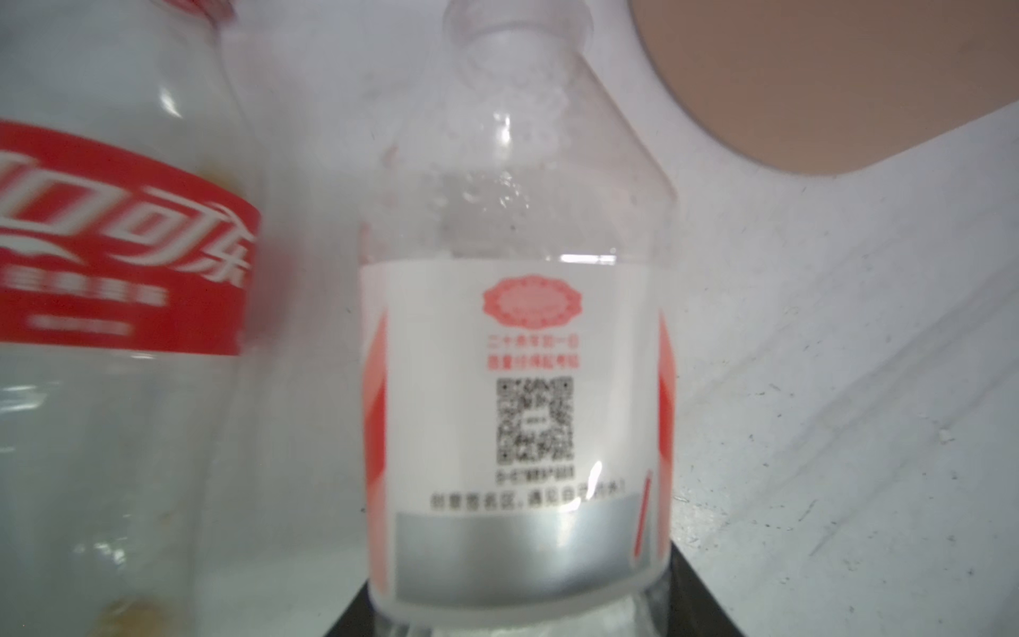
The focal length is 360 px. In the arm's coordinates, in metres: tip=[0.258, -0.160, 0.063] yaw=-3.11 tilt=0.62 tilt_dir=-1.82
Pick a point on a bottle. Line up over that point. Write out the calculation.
Bottle: pixel (129, 151)
Where the gripper would land: (497, 468)
Error right in the picture ≈ -0.097 m
Error up in the picture ≈ 0.088 m
Picture right, in the arm's axes = (cos(yaw), sin(yaw)) = (cos(-3.11), sin(-3.11)) = (-1.000, -0.032)
Picture up, in the arm's axes = (-sin(yaw), cos(yaw)) = (0.032, -1.000)
Move = error right * picture right + error up * picture up = -0.097 * (-1.000, -0.032) + 0.088 * (0.032, -1.000) = (0.100, -0.085) m
New position = tip + move = (0.258, -0.160) + (0.100, -0.085) = (0.358, -0.245) m
Distance to move = sqrt(0.100^2 + (-0.085)^2) = 0.131 m
Lined up already (within 0.02 m)? 0.131 >= 0.02, so no
